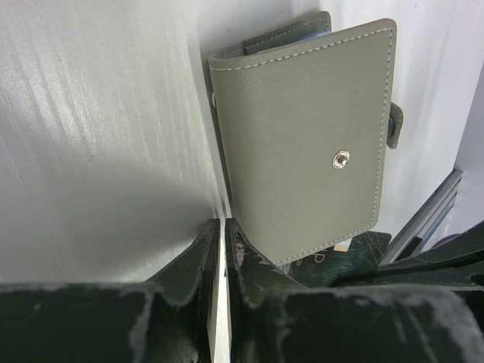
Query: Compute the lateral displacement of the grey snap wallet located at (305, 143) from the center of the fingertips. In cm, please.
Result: Probably 3.4 centimetres to the right.
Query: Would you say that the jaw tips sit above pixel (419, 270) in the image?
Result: Yes.
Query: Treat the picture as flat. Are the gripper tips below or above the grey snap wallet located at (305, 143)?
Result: The gripper tips appear below the grey snap wallet located at (305, 143) in the picture.
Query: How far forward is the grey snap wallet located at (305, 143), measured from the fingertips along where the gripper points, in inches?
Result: Around 0.6 inches to go.
